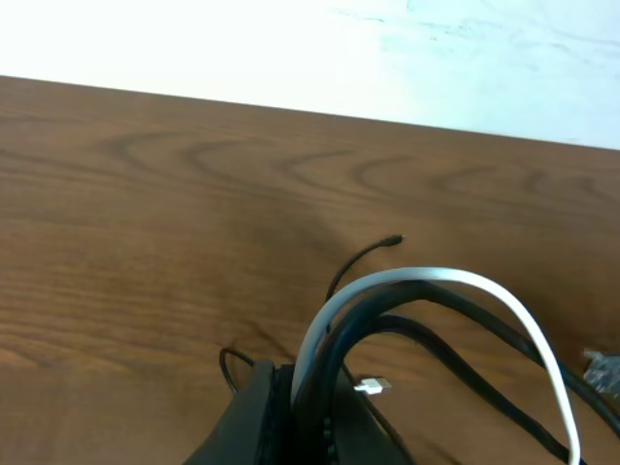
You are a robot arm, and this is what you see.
Could you estimate how far the spot at (26, 49) is from the camera? Reply in plain English. -> That's 47.7 cm.
How far off is the spot at (421, 206) from whoever took this picture? Reply in plain English. -> I'd say 51.4 cm.
If you measured straight from the spot at (340, 61) to the spot at (421, 206) with a ruler, what would you get? Reply in plain English. -> Just about 20.1 cm.
What is the depth value of the spot at (184, 145)? Reply in plain English. -> It's roughly 49.6 cm from the lens.
How much distance separates the camera from the spot at (195, 80)? Reply in plain English. -> Looks like 52.2 cm.
Less than 100 cm from the camera: is that where the spot at (299, 145) is? Answer yes or no. -> Yes
What's the distance from my viewpoint to the spot at (340, 61)? Reply in plain English. -> The depth is 50.7 cm.
For this image, determine the depth of the spot at (309, 173). Reply in plain English. -> It's 50.9 cm away.
